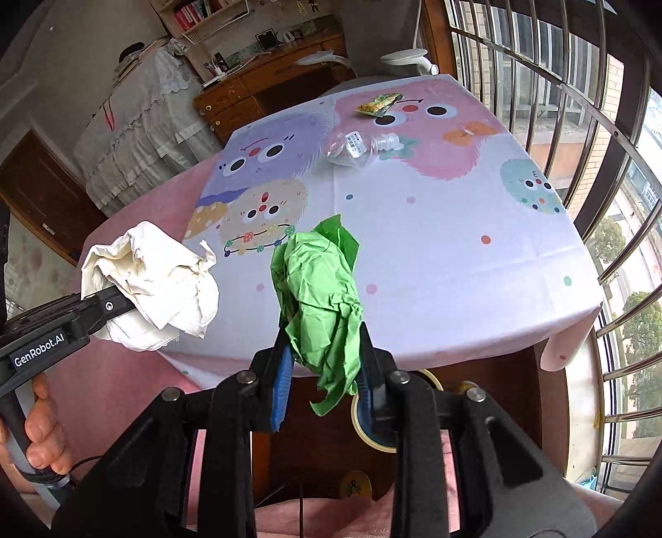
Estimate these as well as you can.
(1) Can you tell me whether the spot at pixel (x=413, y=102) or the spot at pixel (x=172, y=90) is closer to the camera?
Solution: spot at pixel (x=413, y=102)
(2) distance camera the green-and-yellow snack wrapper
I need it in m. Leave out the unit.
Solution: 0.464
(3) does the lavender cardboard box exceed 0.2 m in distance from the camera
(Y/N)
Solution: Lavender cardboard box not found.
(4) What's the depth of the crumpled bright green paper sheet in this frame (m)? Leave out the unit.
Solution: 0.096
